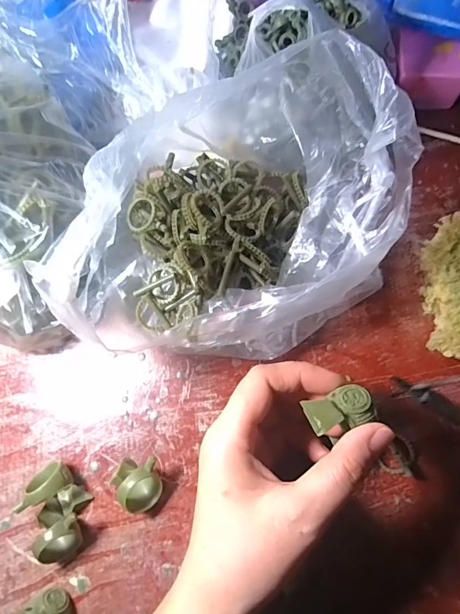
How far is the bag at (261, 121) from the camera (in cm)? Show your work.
Edge pixels: (64, 326), (407, 96)
Real size ≈ 26.1 cm
Size in pixels = √((407 - 64)² + (326 - 96)²) = 413 px
Focal length ≈ 390 px
Depth = focal length · real size / size in pixels = 390 · 26.1 / 413 = 24.6 cm
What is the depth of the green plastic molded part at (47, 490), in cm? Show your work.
Edge pixels: (13, 510), (71, 471)
Real size ≈ 4.4 cm
Size in pixels = √((71 - 13)² + (510 - 471)²) = 70 px
Depth = focal length · real size / size in pixels = 390 · 4.4 / 70 = 24.5 cm
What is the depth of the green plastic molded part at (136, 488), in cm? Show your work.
Edge pixels: (131, 459), (131, 513)
Real size ≈ 3.5 cm
Size in pixels = 513 - 459 = 54 px
Depth = focal length · real size / size in pixels = 390 · 3.5 / 54 = 25.3 cm
